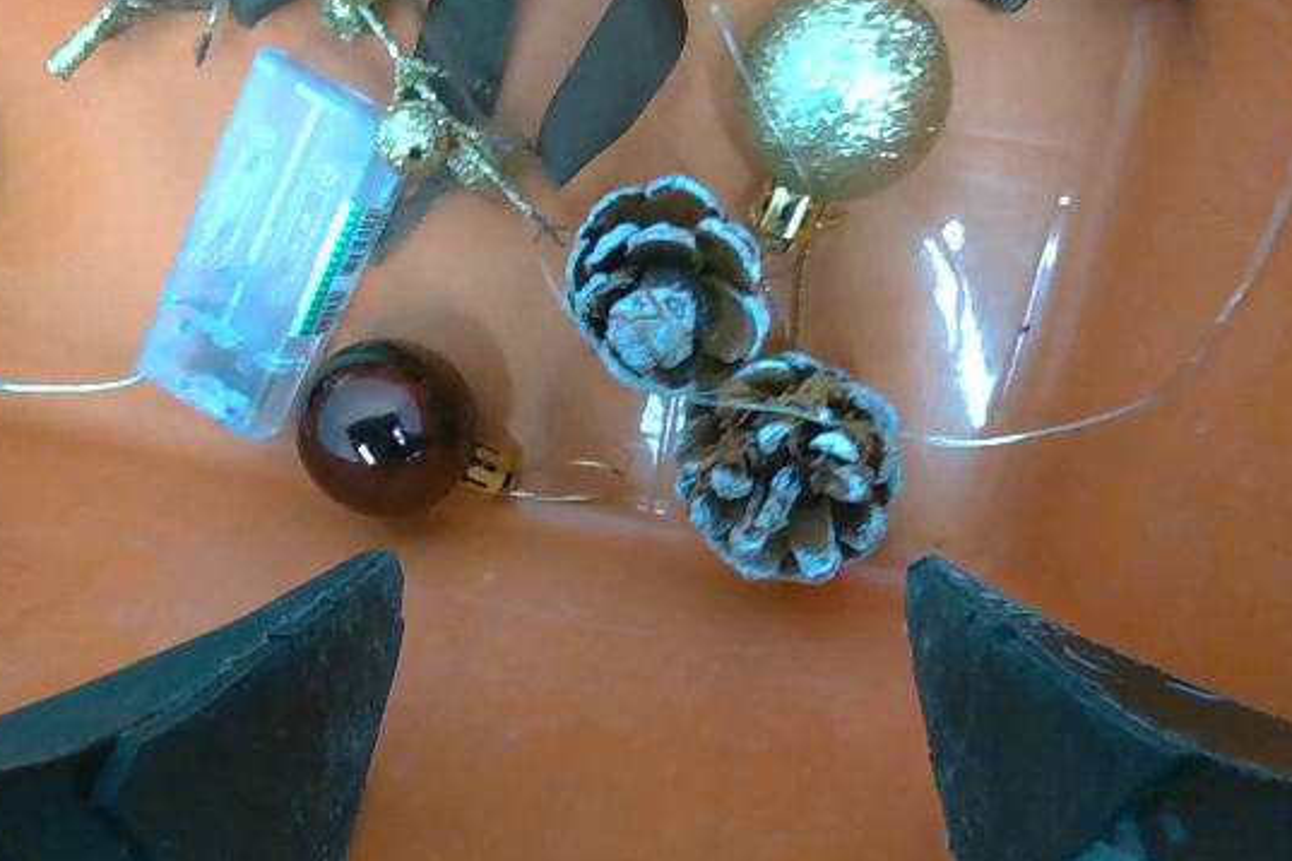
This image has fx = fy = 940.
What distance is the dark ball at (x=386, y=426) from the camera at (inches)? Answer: Around 8 in.
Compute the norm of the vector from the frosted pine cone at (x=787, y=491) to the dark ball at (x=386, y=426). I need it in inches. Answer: Around 3 in.
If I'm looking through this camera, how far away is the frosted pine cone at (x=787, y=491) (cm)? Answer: Around 17 cm.
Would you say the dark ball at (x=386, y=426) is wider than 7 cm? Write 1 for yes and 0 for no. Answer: 0
